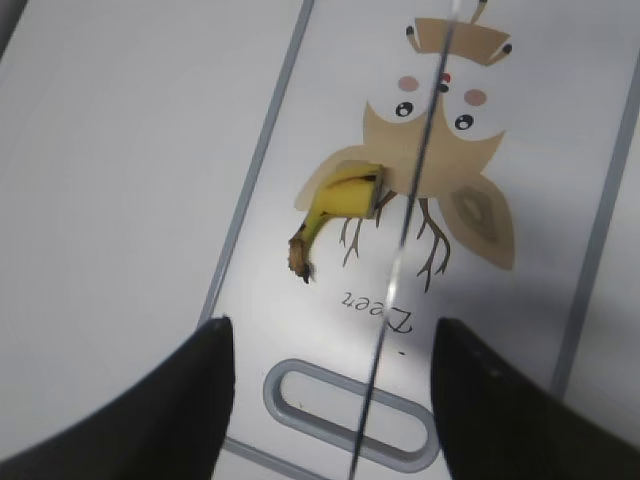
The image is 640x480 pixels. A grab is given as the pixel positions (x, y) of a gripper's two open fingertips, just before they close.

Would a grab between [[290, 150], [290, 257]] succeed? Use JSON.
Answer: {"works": false, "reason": "finger_hits_object"}

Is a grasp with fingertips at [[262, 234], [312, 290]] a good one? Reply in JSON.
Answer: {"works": false, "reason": "slips"}

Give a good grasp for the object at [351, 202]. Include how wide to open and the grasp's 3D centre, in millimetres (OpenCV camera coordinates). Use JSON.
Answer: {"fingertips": [[276, 203], [407, 230]], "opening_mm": 89, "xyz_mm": [11, -6, 318]}

